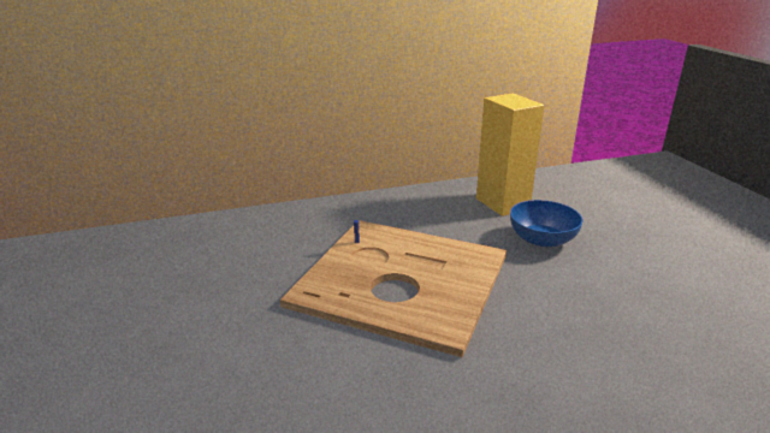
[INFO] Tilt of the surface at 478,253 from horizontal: 0°
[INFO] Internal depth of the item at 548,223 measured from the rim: 1 inch
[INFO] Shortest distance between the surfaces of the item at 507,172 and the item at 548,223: 1 inch
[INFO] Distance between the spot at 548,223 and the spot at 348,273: 11 inches
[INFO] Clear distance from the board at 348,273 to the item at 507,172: 4 inches
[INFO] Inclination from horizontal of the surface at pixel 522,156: 90°
